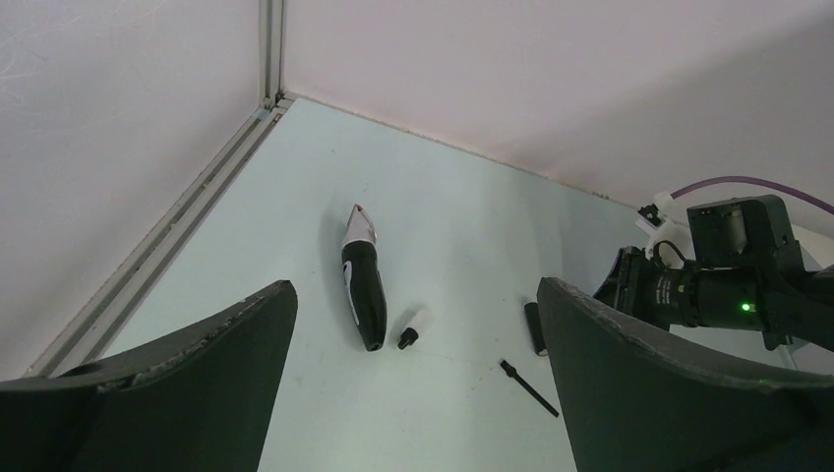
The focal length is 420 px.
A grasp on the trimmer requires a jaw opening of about 4 cm.
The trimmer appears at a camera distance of 46 cm.
